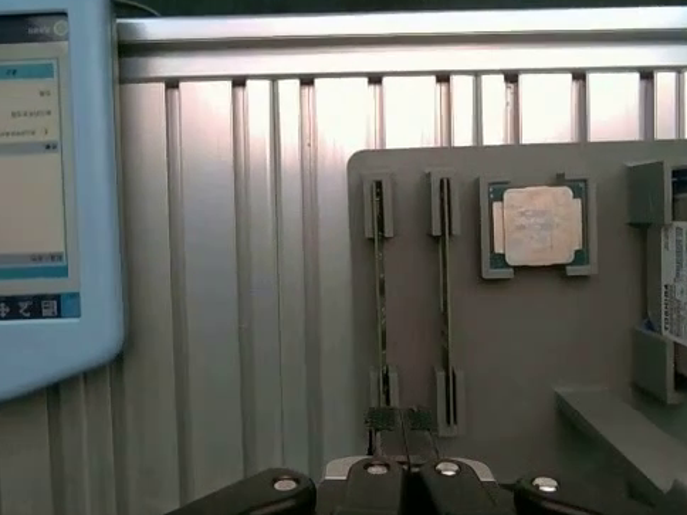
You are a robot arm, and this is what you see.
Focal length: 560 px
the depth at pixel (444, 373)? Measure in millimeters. 306 millimeters.
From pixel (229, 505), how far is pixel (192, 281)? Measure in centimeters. 25.3 centimeters.
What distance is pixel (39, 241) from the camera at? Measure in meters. 0.304 meters.
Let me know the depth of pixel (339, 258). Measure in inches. 12.9 inches.
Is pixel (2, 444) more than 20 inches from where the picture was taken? No.
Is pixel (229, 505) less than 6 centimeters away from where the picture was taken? No.
